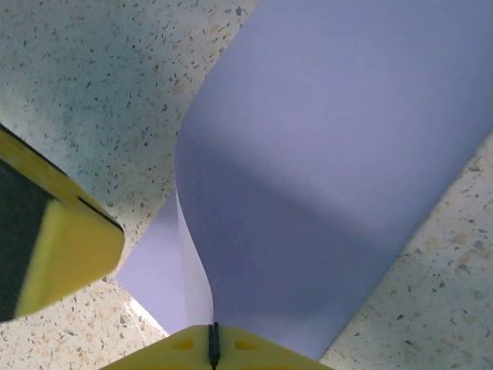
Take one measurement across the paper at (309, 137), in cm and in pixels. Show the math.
True size ≈ 11.8 cm
Endpoints: (213, 69), (423, 218)
Size in the image = √((423 - 213)² + (218 - 69)²) = 257 px
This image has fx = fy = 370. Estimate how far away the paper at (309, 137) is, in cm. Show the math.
Distance = focal length × true size / size in the image = 370 × 11.8 / 257 = 17.0 cm
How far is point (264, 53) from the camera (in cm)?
17.5
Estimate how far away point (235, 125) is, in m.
0.17
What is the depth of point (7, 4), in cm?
26.5
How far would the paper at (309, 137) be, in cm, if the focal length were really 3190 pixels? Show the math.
Distance = focal length × true size / size in the image = 3190 × 11.8 / 257 = 146.5 cm
